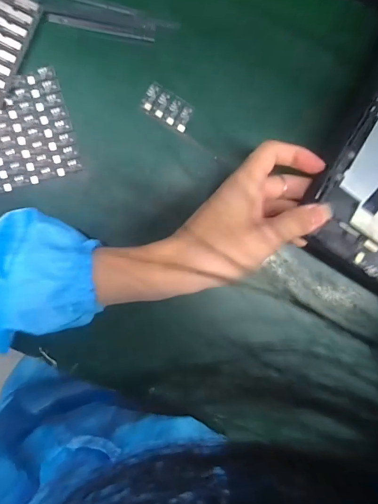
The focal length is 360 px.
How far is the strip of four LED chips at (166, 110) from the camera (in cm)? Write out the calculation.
Opposite edges: (144, 94), (189, 120)
Actual size ≈ 4.8 cm
Size in the image = sqrt((189 - 144)^2 + (120 - 94)^2) = 52 px
Depth = focal length * actual size / size in the image = 360 * 4.8 / 52 = 33.2 cm
